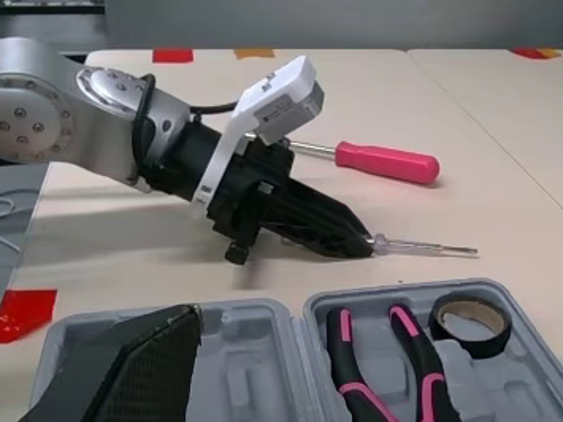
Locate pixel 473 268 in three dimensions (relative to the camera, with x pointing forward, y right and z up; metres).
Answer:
(0.388, 0.125, -0.037)

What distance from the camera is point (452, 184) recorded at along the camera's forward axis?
49.1 centimetres

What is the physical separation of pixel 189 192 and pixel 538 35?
0.70m

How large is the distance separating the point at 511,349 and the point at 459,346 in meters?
0.03

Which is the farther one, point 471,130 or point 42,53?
point 471,130

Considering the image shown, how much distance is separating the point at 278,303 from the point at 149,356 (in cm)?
25.1

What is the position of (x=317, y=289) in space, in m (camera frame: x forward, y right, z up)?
(0.369, 0.022, -0.048)

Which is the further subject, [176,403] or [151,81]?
[151,81]

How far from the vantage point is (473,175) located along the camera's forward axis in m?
0.51

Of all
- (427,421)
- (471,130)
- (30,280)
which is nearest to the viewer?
(427,421)

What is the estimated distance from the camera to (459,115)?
2.035 feet

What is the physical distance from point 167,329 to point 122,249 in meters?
0.33

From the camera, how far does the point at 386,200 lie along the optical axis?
1.528ft

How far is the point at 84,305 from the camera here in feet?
1.18

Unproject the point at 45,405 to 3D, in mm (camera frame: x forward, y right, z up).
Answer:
(70, -26, -22)

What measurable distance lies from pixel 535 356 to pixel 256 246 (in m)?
0.19

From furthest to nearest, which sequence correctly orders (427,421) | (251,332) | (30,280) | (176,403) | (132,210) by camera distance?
(132,210)
(30,280)
(251,332)
(427,421)
(176,403)

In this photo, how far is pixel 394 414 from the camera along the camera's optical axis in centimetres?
27.2

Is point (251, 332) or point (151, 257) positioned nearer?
point (251, 332)

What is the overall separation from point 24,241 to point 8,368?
12.0 centimetres

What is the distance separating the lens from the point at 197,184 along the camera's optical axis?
0.38m

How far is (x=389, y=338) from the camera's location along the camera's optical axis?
1.033 feet

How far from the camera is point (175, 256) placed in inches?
15.75
